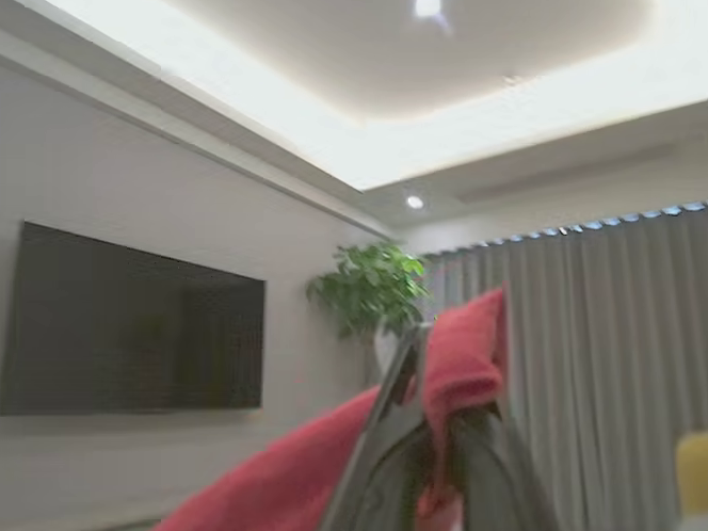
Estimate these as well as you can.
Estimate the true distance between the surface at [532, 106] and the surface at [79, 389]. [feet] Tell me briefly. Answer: They're about 8.3 ft apart.
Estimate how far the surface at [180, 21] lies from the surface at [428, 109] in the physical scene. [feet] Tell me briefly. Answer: Best guess: 4.2 ft.
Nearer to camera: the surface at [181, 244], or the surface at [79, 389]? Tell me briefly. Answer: Looks like the surface at [79, 389].
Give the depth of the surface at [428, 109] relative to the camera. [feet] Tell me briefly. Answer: 9.7 ft, roughly.
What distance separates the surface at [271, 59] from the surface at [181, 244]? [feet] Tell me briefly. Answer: It's about 3.2 ft.
